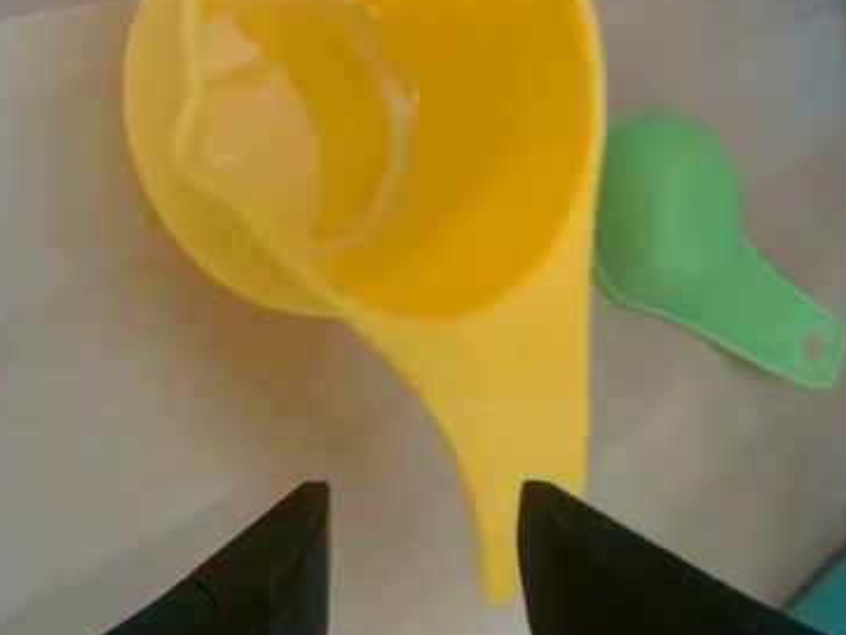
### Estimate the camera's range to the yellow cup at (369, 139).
6.3 inches

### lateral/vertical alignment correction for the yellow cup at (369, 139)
left 0.3 inches, up 1.9 inches

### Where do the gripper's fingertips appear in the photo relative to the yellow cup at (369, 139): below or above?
below

